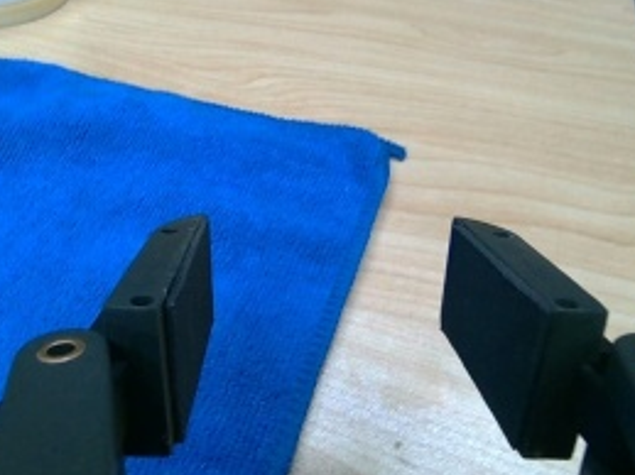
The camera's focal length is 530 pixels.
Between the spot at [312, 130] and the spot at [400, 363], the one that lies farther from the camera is the spot at [312, 130].
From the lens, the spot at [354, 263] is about 171 millimetres away.
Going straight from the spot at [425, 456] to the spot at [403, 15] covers 232 millimetres.
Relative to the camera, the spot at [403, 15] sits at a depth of 289 millimetres.
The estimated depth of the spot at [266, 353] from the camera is 150 millimetres.
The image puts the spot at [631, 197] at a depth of 204 millimetres.
